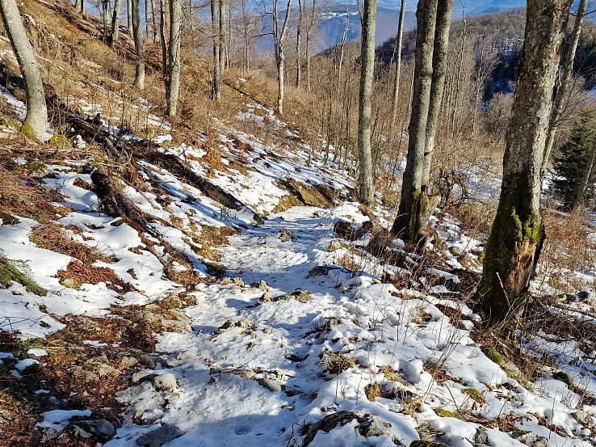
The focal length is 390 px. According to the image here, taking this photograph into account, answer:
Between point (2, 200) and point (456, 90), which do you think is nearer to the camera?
point (2, 200)

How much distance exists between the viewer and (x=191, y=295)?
5.77m

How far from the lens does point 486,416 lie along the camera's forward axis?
10.7 ft

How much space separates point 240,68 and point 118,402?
3686cm

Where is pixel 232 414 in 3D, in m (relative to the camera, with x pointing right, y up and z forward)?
(-0.56, -1.65, 3.26)

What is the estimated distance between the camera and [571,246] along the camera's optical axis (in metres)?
11.5

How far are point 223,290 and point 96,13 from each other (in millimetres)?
39550

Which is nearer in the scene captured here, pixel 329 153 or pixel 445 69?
pixel 445 69

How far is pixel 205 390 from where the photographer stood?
3.57 m

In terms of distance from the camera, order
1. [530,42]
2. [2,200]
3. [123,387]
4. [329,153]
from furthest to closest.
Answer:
1. [329,153]
2. [2,200]
3. [530,42]
4. [123,387]

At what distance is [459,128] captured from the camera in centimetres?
2256

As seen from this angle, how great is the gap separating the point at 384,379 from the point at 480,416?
2.82 feet

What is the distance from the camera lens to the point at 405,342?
4.28 meters

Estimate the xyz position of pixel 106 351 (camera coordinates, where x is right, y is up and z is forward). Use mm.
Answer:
(-2005, -1344, 4030)

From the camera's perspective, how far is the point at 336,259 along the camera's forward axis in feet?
21.9

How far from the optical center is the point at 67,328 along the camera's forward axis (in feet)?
13.7

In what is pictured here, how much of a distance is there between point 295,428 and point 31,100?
826 centimetres

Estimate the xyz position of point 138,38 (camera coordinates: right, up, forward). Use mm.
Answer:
(-6260, 7212, 16041)

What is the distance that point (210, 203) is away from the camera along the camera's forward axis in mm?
9740

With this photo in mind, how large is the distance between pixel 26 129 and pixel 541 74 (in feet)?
29.1

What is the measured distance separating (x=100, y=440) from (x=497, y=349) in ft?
13.8

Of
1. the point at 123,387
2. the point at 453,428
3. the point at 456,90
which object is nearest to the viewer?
the point at 453,428

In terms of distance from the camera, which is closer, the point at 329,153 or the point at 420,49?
the point at 420,49
